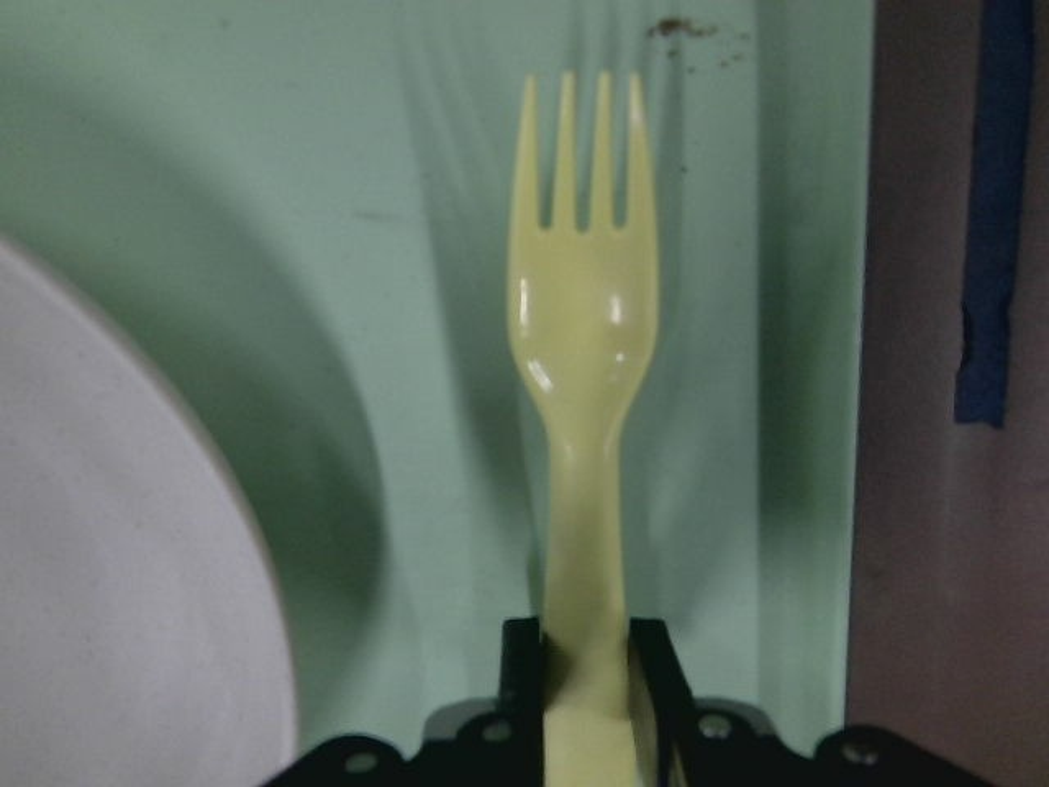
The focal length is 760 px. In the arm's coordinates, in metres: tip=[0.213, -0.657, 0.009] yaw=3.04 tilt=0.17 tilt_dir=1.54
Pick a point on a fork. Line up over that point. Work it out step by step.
Fork: pixel (581, 286)
Where the gripper would land: (585, 673)
Error right in the image ≈ -0.001 m
Error up in the image ≈ 0.081 m
Image right, in the arm's axes = (cos(yaw), sin(yaw)) = (cos(3.04), sin(3.04)) = (-0.995, 0.101)
Image up, in the arm's axes = (-sin(yaw), cos(yaw)) = (-0.101, -0.995)
Move = error right × image right + error up × image up = -0.001 × (-0.995, 0.101) + 0.081 × (-0.101, -0.995) = (-0.007, -0.081) m
New position = tip + move = (0.213, -0.657) + (-0.007, -0.081) = (0.206, -0.738) m
Distance to move = √((-0.007)² + (-0.081)²) = 0.081 m
Lined up already (within 0.02 m)? 0.081 ≥ 0.02, so no
